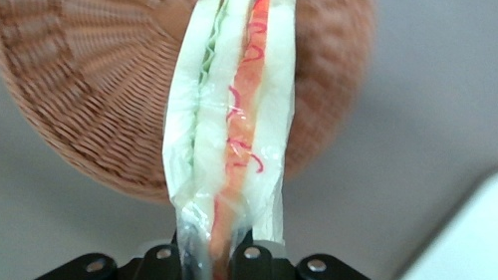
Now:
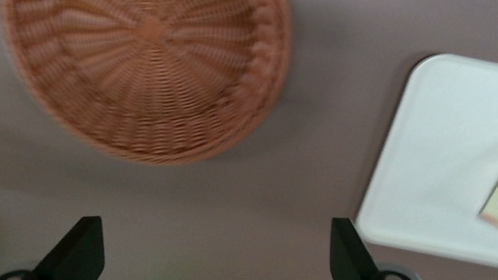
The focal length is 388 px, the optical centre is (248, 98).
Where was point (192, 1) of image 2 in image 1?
out of view
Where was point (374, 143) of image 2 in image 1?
[404, 251]
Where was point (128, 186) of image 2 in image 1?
[78, 201]
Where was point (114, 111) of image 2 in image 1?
[91, 103]
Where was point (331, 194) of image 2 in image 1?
out of view
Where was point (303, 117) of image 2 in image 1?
[327, 189]
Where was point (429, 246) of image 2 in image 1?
out of view
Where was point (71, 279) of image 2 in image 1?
on the gripper
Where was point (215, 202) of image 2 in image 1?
hidden
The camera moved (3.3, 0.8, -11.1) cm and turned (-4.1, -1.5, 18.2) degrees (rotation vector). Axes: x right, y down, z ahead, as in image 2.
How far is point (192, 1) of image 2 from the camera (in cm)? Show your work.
Match in image 1: out of view, so can't triangulate
Depth ~ 41.0 cm
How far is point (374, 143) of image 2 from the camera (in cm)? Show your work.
Match in image 1: (404, 251)
Lens distortion: small
Corrected for the turn = (404, 251) rotated by (4.1, 1.5, -18.2) degrees = (448, 165)
Disparity in x = 448 - 374 = 74 px
Pixels from centre = 448 - 248 = 200 px
Depth = (focal length * move right - pixels from centre * move ahead) / disparity = (388 * 3.3 - 200 * (-11.1)) / 74 = (1280.4 - (-2220)) / 74 = 3500.4 / 74 = 47.3 cm
